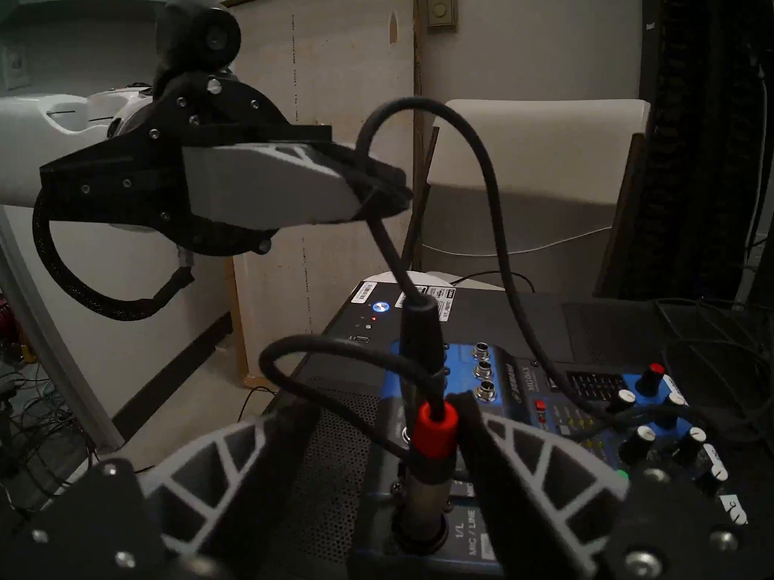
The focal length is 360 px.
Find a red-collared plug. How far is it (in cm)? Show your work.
Location: (418, 523)
Edge pixels: (406, 474), (451, 480)
Size in pixels = √((451 − 406)² + (480 − 474)²) = 45 px
True size ≈ 1.4 cm
Distance = focal length × true size ÷ size in pixels = 360 × 1.4 ÷ 45 = 11.2 cm
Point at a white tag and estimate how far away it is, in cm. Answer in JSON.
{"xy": [719, 470], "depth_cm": 13.6}
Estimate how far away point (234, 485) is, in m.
0.072
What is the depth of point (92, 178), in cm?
11.7
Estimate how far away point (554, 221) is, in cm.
107.4
